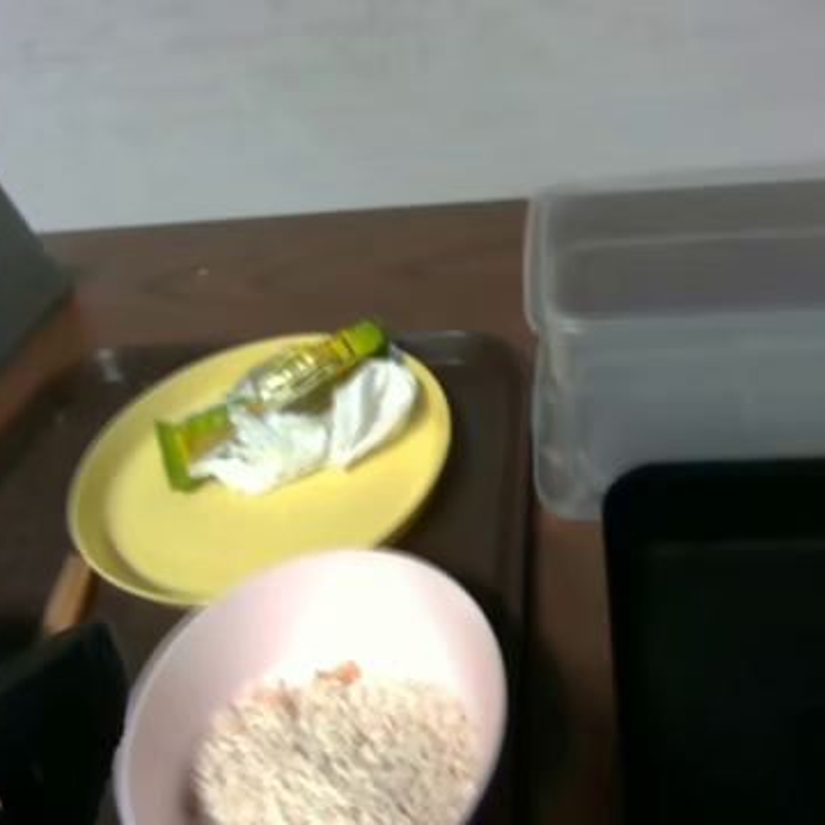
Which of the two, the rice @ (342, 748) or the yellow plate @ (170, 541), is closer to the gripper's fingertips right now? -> the rice
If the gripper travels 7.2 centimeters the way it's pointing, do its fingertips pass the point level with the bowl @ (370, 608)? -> no
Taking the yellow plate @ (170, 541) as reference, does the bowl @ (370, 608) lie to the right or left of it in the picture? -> right
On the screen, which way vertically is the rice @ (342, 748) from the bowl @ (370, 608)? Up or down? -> down
